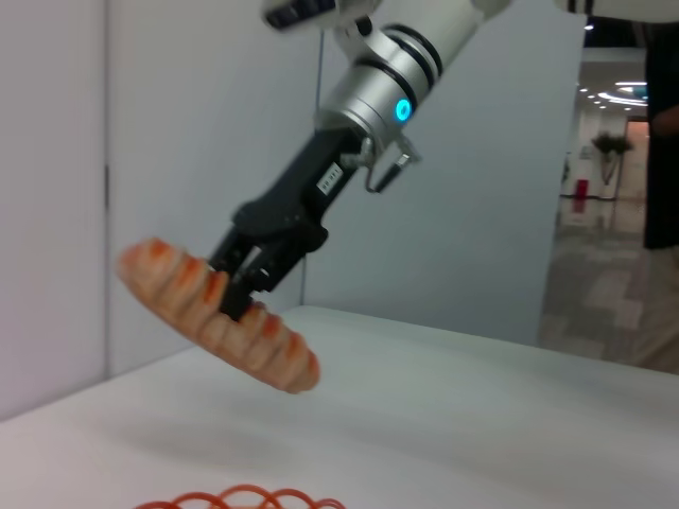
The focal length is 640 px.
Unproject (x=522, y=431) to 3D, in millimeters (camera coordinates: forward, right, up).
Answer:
(582, 170, -155)

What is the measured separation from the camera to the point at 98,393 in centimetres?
60.8

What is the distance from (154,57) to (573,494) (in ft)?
1.751

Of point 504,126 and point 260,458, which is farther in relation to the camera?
point 504,126

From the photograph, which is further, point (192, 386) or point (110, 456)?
point (192, 386)

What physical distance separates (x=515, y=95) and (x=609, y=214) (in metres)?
3.214

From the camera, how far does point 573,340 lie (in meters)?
2.579

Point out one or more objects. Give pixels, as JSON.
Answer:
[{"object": "long bread", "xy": [218, 314]}]

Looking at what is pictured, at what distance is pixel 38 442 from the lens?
1.666 ft

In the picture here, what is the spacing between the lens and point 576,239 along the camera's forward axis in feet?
12.648

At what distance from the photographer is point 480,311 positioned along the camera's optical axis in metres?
0.971

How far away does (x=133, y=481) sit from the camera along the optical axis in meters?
0.459

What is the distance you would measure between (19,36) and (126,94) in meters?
0.119

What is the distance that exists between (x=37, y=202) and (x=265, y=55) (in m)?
0.380

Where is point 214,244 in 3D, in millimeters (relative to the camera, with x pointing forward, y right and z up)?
(761, -138, 16)

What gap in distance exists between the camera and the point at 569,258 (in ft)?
12.544

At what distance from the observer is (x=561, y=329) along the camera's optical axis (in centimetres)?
271.2
